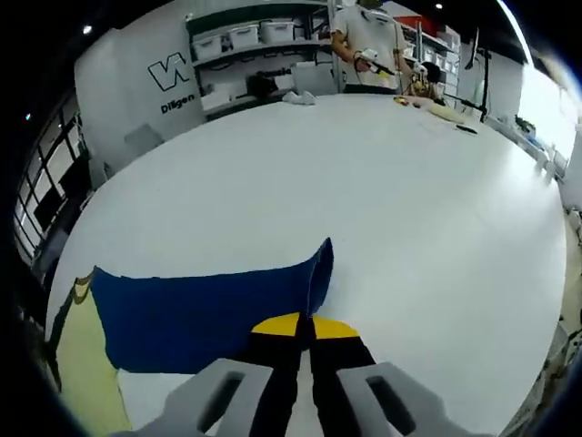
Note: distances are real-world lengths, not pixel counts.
| the point at [171, 172] → the point at [234, 211] length | 30.1 centimetres |
| the point at [293, 256] distance from lens | 18.8 centimetres |
| the point at [285, 275]-to-point at [171, 172] depth gap | 23.0 centimetres |
| range to the point at [375, 326] | 13.2 centimetres |
| camera depth of the point at [296, 144] | 37.2 centimetres |
